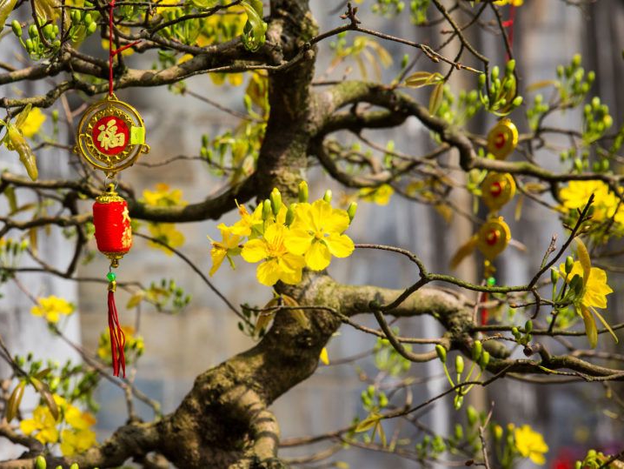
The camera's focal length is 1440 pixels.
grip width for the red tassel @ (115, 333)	1.0 cm
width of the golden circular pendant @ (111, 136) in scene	4.5 cm
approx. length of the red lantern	5.3 cm
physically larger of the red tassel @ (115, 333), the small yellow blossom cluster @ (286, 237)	the small yellow blossom cluster
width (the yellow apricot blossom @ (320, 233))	4.0 cm
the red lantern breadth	2.4 cm
